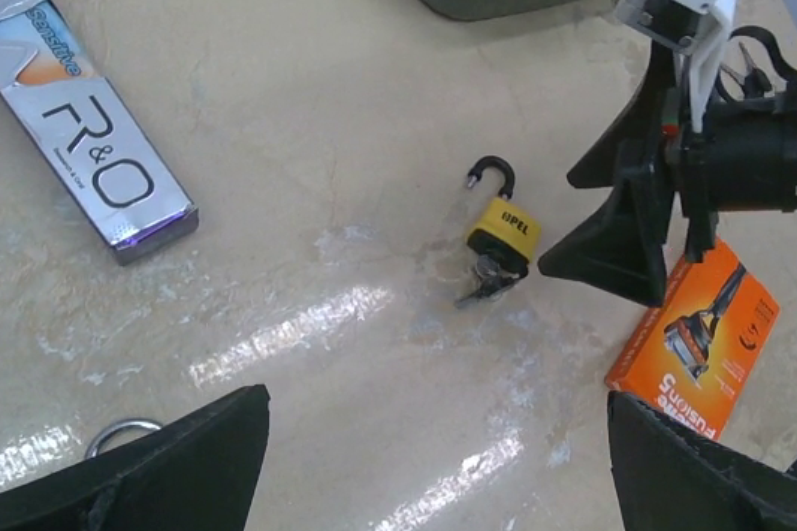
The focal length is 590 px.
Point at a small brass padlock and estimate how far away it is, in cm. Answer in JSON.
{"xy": [506, 235], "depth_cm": 40.7}
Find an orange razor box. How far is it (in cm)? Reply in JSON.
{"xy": [688, 359], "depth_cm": 46.3}
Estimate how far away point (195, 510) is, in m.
0.107
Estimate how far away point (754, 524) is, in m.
0.074
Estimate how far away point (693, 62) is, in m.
0.256
